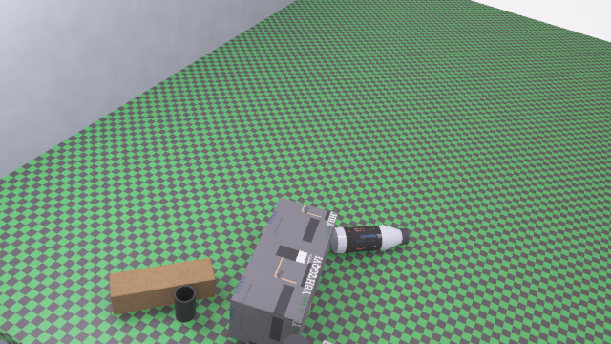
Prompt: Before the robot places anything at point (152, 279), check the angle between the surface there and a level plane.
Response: 0°

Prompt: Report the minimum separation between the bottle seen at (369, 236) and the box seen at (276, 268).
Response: 0.7 cm

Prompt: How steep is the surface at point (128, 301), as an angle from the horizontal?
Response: 90°

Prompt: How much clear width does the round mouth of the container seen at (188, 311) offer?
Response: 2.6 cm

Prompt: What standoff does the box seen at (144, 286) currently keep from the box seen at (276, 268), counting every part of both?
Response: 4.7 cm

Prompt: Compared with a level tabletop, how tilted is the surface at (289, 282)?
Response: 0°

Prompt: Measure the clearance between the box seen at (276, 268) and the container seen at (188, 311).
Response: 6.0 cm

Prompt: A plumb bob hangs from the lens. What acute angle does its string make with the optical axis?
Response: 51°

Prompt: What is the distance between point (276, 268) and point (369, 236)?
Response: 21.5 cm

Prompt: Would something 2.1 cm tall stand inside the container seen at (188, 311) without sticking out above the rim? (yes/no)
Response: Yes

